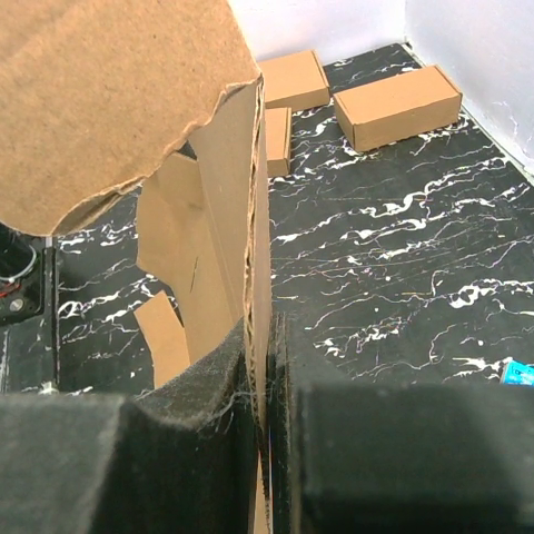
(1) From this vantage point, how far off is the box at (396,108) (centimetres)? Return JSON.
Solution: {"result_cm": 68.1}
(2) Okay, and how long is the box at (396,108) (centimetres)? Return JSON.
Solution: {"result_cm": 19.0}
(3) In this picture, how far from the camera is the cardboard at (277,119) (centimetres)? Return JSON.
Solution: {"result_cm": 73.7}
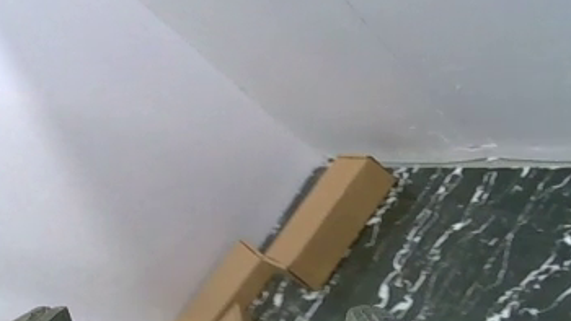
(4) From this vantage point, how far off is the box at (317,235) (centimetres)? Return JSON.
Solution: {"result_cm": 81.1}
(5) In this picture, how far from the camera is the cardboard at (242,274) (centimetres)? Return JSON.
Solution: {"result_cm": 96.6}
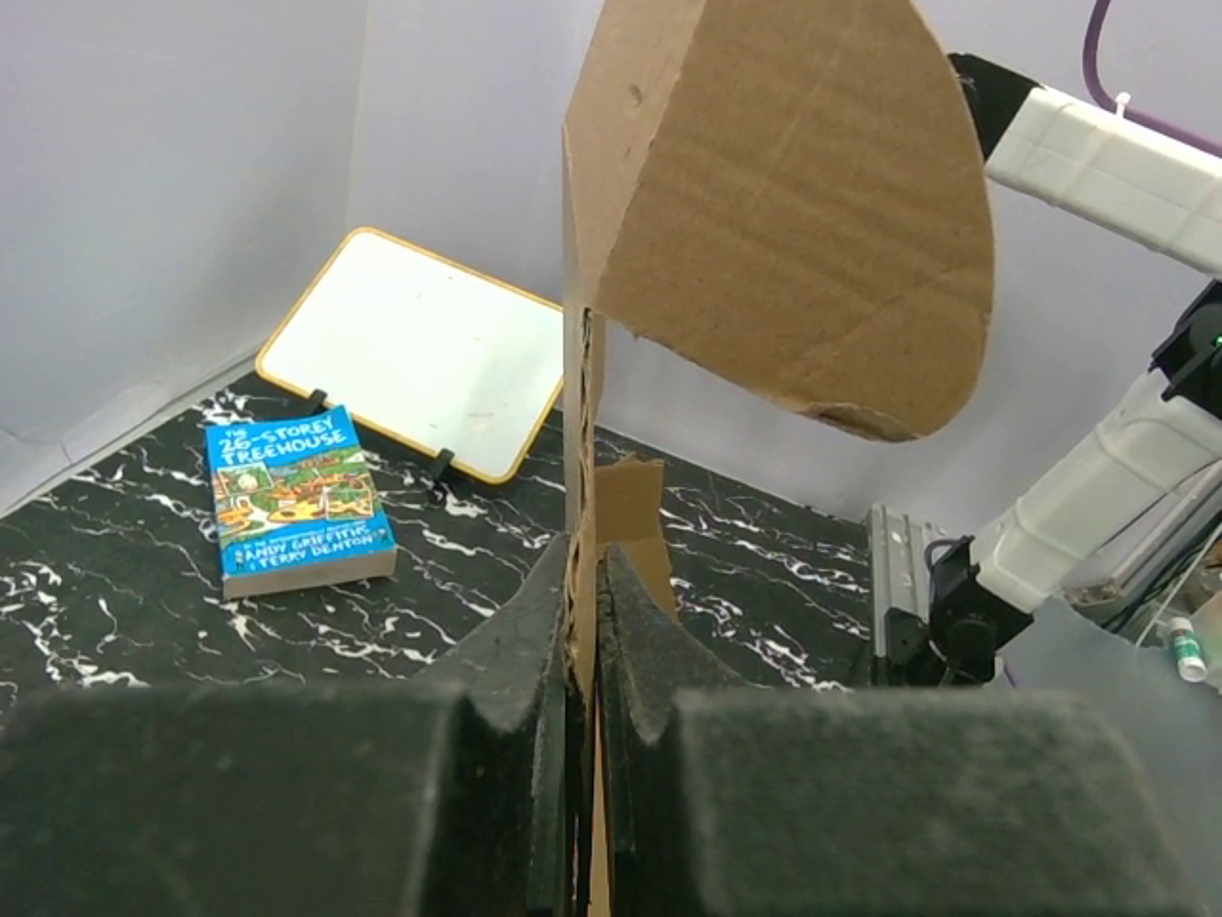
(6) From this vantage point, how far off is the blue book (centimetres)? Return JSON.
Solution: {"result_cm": 61.4}
